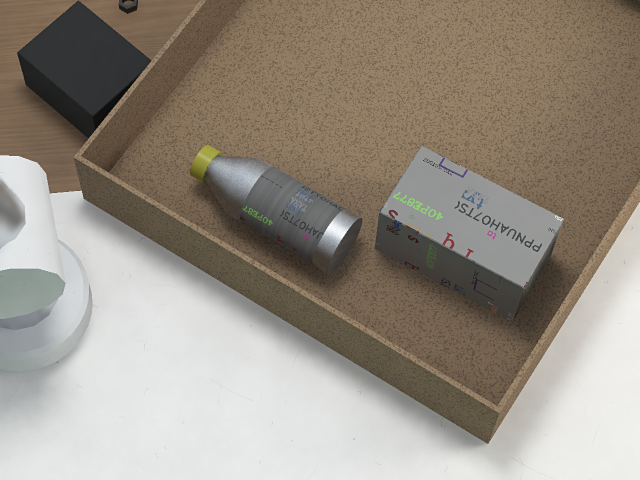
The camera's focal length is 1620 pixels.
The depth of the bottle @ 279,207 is 4 ft.
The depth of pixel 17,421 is 4 ft.
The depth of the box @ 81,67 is 5 ft.
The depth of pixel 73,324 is 4 ft.
